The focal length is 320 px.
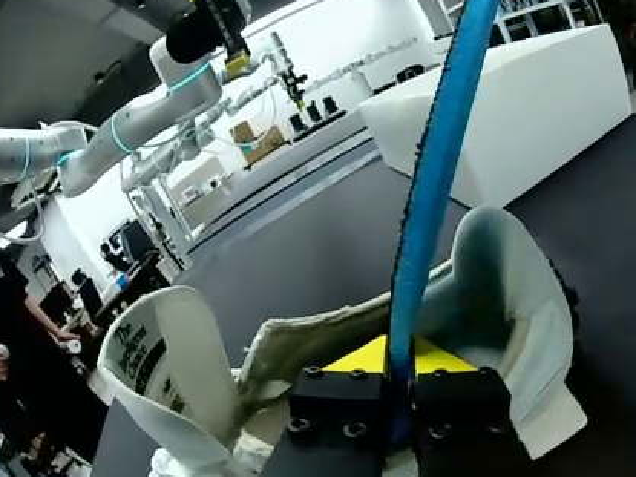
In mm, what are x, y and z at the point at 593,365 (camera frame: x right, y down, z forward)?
(148, 78, 121)

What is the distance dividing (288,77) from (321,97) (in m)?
2.766

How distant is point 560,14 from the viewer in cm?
218.1

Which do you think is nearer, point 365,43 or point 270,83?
point 270,83

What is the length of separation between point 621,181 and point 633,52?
3.595m

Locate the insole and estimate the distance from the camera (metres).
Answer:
(434, 172), 0.073 metres

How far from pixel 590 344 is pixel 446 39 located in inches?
142.23

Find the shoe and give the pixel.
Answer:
(509, 304)

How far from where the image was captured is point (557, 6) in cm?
212.2

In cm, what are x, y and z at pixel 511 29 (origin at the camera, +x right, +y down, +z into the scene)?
(222.1, -261.6, 282.4)

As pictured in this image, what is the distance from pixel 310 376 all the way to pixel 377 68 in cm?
484.1

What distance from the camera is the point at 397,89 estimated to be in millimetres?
584

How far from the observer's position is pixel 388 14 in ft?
12.802

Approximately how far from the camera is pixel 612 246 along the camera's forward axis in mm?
167

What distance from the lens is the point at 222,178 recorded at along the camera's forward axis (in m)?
4.455

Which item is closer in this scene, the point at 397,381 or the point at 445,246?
the point at 397,381

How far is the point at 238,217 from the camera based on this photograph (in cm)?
117.0

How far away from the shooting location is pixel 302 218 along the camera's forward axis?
2.184 feet

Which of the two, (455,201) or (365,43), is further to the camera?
(365,43)
